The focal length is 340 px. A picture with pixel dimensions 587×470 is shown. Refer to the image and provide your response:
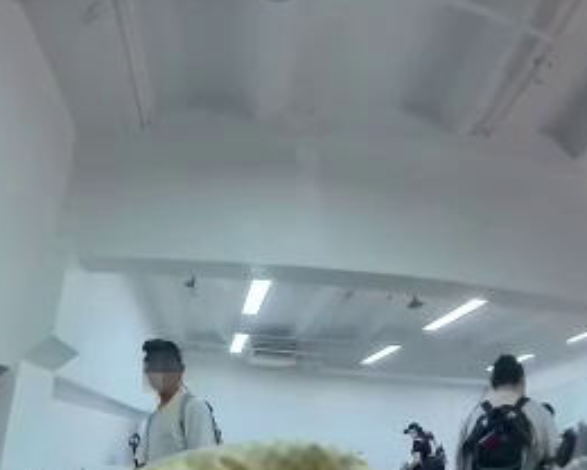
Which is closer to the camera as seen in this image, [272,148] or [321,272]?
[321,272]

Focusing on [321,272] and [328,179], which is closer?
[321,272]

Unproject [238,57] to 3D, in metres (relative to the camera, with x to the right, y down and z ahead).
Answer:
(-0.266, -1.084, 2.100)

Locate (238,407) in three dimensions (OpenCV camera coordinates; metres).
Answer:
(-0.711, 2.622, 4.811)

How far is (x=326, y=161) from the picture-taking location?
2345 millimetres

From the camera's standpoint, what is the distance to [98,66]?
175.5 cm

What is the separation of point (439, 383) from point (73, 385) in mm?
5882

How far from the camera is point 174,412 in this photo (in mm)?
1293

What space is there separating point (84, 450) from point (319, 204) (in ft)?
9.47

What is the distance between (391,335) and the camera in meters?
5.42

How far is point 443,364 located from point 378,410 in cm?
135.1

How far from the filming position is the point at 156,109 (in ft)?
7.47

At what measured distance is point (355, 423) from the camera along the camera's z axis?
515.9 cm

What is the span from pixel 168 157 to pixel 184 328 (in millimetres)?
3703

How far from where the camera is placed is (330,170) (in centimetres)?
231.7

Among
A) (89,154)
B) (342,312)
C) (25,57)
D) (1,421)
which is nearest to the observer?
(1,421)

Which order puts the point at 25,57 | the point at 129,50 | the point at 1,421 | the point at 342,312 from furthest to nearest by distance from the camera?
the point at 342,312, the point at 129,50, the point at 25,57, the point at 1,421

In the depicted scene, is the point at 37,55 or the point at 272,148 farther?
the point at 272,148

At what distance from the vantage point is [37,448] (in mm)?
1229

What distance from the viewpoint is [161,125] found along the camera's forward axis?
224.1 cm

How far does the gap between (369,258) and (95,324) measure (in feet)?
6.75

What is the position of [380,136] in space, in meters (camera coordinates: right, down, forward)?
(0.612, -0.679, 2.579)

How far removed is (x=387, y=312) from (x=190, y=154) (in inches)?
141.23
